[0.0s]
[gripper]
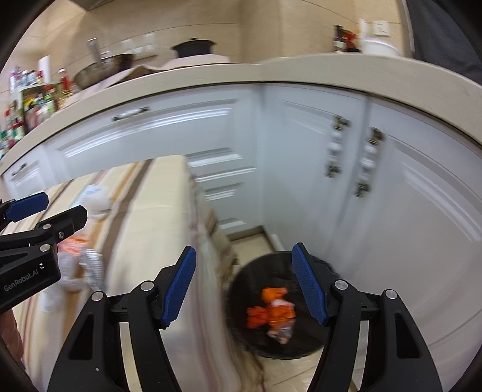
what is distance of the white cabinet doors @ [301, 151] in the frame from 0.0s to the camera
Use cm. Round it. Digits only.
43
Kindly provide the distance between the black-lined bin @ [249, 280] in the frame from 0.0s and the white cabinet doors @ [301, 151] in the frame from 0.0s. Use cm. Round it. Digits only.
34
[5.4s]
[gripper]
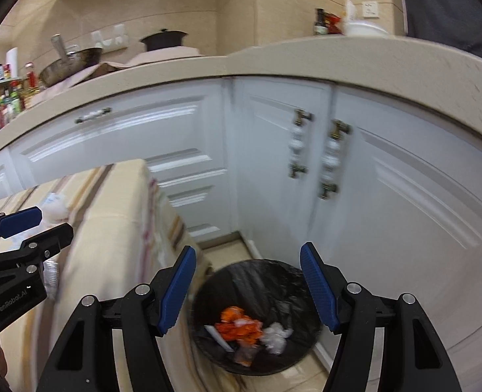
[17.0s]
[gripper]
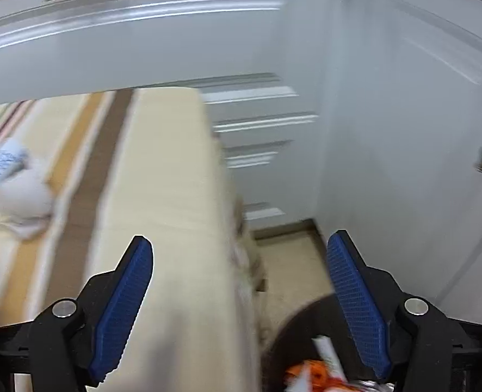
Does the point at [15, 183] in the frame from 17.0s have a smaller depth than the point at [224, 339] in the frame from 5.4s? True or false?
True
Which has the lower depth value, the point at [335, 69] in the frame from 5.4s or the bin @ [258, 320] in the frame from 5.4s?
point at [335, 69] in the frame from 5.4s
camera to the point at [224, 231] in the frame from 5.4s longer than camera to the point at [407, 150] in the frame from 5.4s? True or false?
True
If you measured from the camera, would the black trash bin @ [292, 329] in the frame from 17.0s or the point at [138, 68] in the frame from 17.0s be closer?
black trash bin @ [292, 329] in the frame from 17.0s
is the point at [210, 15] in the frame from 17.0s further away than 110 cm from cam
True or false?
False
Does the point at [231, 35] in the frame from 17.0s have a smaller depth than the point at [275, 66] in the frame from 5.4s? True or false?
False
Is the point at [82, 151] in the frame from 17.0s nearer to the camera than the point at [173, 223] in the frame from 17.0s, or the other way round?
point at [173, 223] in the frame from 17.0s
